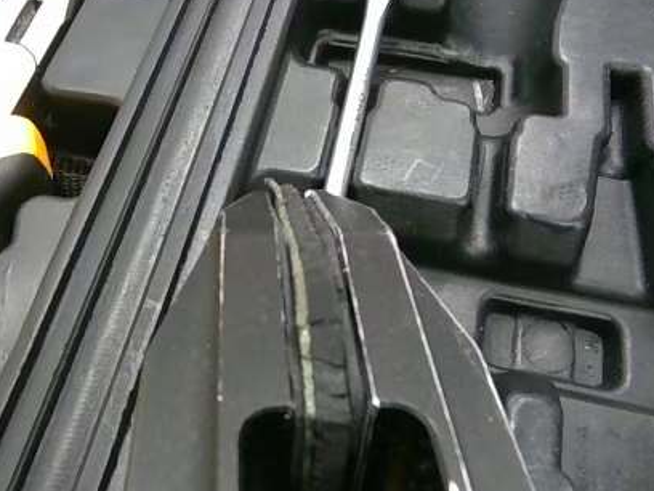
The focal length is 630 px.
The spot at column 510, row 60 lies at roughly 5.4 in from the camera.
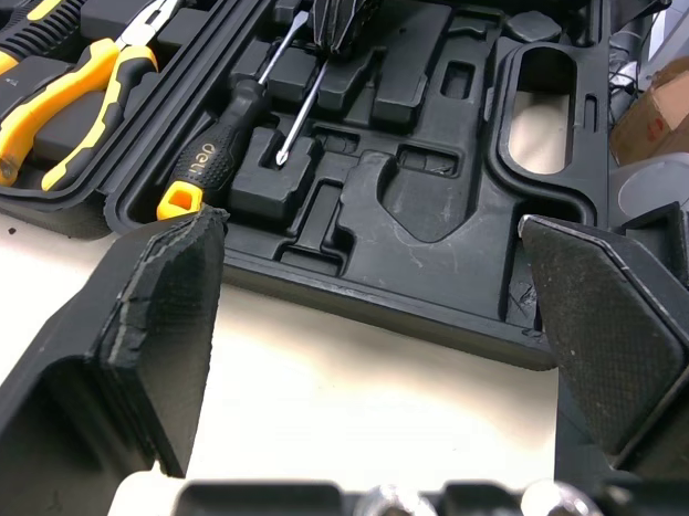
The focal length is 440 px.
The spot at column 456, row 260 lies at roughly 6.3 in from the camera.
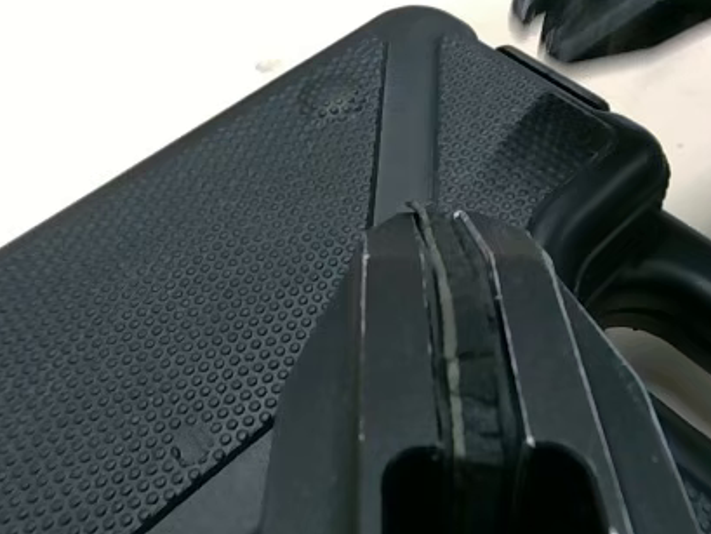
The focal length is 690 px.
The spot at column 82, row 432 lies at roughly 3.8 in from the camera.
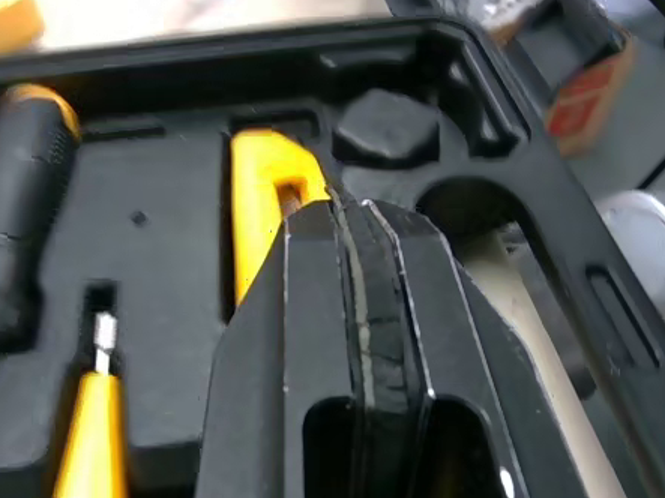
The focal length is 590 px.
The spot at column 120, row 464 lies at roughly 4.1 in from the camera.
